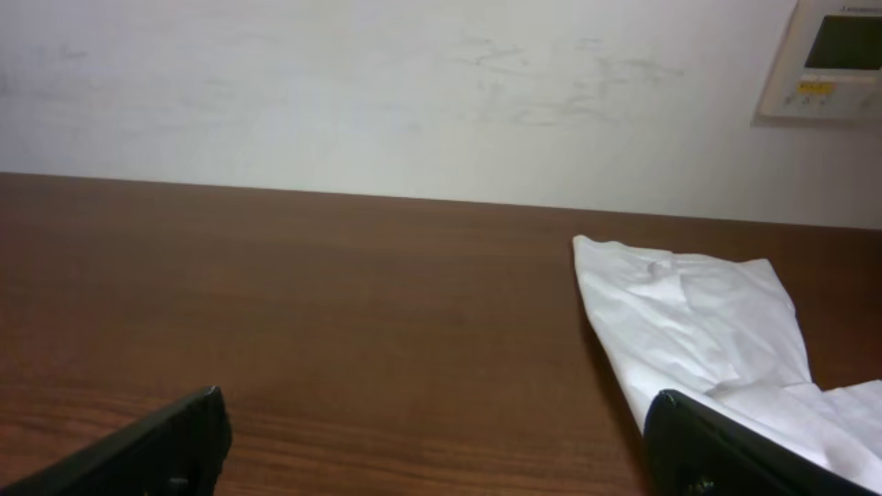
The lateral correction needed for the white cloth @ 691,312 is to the right.
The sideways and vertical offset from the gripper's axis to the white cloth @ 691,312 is 23.5 centimeters to the right and 15.7 centimeters down.
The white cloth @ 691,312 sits 41.4 centimeters from the camera.
